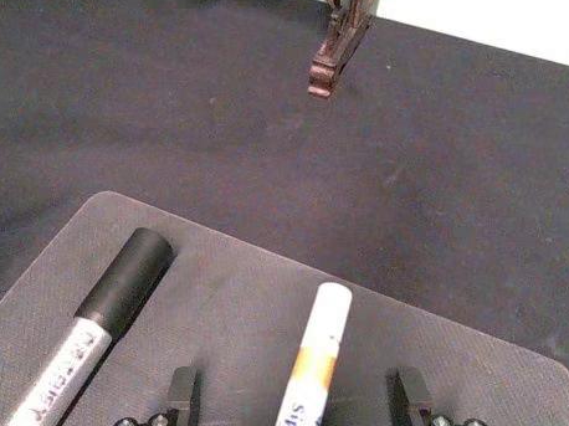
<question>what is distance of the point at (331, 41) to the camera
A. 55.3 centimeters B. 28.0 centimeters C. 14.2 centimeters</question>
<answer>B.</answer>
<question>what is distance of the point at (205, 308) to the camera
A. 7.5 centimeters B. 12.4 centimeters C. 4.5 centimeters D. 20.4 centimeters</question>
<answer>D.</answer>
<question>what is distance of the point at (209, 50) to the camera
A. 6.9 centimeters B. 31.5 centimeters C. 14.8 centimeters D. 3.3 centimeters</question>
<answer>B.</answer>
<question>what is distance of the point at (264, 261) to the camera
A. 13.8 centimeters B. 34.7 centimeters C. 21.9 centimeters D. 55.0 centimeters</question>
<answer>C.</answer>
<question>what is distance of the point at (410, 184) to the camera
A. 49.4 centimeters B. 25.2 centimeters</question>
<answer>B.</answer>
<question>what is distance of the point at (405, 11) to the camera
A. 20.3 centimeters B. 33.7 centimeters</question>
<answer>B.</answer>
